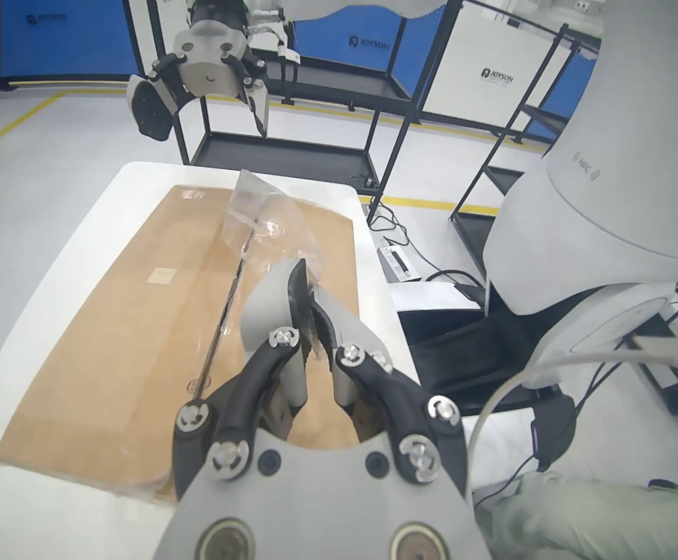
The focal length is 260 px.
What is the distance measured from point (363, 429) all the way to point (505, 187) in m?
1.67

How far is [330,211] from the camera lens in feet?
1.13

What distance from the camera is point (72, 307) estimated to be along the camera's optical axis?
35.1 centimetres

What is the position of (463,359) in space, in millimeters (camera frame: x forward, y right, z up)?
(701, 391, -210)

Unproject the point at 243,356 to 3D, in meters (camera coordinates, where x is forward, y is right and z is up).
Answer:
(0.195, -0.062, -0.055)

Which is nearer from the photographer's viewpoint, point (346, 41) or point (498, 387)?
point (498, 387)

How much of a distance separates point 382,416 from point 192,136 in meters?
2.38

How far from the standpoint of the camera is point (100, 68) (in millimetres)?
2104

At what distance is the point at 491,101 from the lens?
2.67 metres

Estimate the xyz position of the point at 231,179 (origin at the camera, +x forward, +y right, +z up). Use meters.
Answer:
(0.628, -0.231, 0.263)

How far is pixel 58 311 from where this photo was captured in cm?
34.2

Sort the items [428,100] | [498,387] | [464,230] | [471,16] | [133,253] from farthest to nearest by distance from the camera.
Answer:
[428,100]
[471,16]
[464,230]
[498,387]
[133,253]

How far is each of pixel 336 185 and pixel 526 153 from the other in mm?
3465

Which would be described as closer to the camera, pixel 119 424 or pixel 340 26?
pixel 119 424

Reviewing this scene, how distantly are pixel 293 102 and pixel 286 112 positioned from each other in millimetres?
238

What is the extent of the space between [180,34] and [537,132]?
14.182 feet

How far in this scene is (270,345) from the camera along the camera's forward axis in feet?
0.30

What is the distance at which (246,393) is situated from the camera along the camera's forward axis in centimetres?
7.3

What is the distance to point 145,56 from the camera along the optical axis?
2.12 meters

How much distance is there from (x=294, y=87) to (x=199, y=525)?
94.2 cm

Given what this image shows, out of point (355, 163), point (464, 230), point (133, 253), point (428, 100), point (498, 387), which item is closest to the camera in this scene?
point (133, 253)

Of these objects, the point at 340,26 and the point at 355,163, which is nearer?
the point at 355,163

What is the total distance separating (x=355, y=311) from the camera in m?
0.25
